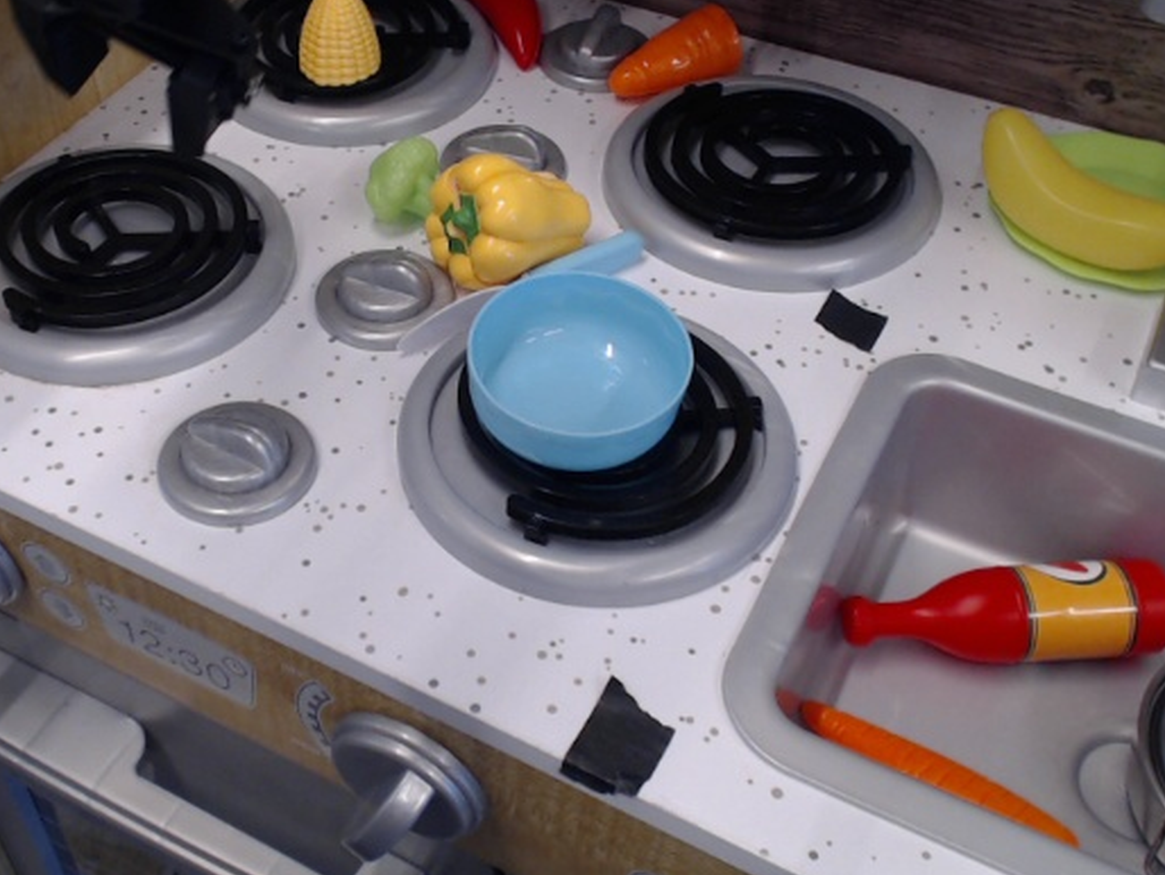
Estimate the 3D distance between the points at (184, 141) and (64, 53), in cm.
5.4
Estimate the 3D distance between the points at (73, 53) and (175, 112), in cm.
5.4
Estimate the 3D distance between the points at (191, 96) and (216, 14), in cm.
2.9
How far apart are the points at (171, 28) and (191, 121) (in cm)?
3.9
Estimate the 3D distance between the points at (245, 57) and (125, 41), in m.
0.05
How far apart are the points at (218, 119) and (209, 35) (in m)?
0.06
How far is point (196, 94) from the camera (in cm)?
46.3
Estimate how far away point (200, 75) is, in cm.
46.0
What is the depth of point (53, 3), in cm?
47.2
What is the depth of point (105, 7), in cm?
45.0
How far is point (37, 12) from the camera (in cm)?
46.8
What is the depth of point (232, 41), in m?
0.45
